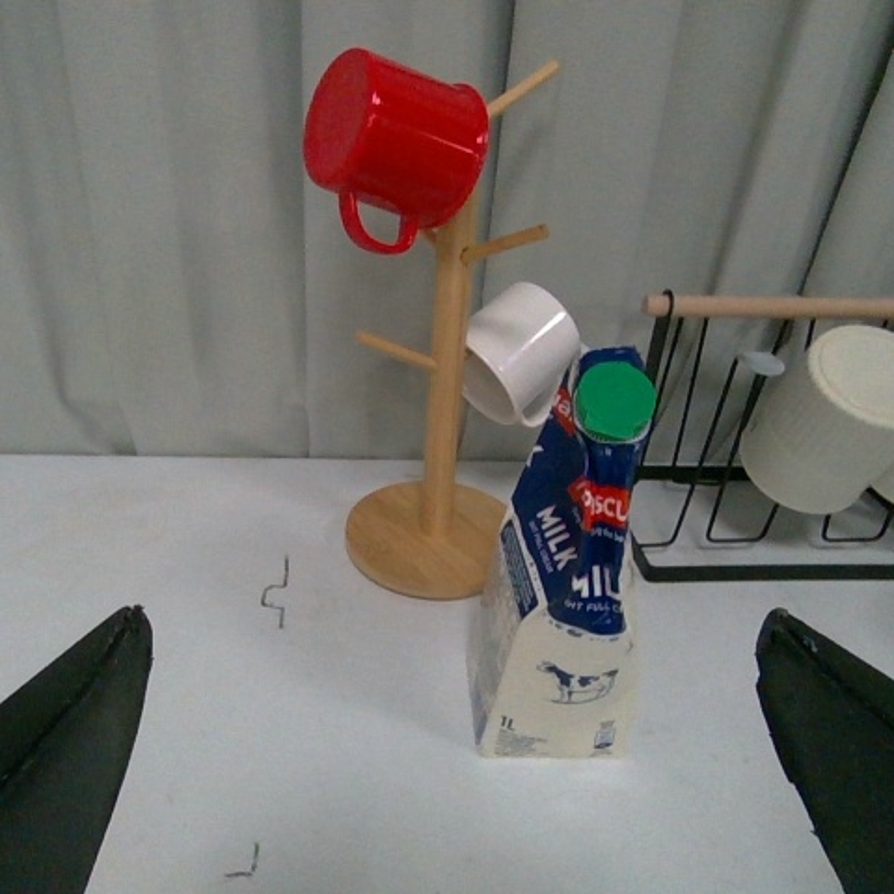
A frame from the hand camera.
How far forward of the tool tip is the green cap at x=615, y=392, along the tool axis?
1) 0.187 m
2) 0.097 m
1)
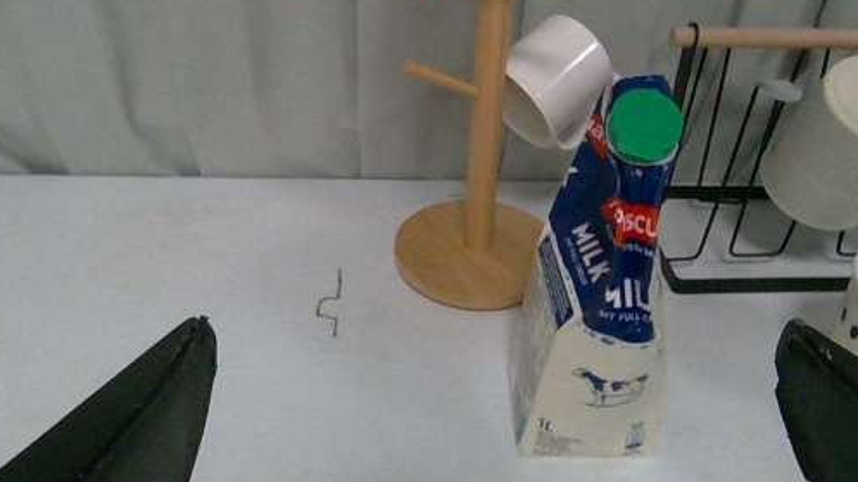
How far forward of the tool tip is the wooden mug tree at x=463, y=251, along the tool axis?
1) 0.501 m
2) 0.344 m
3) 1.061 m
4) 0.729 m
2)
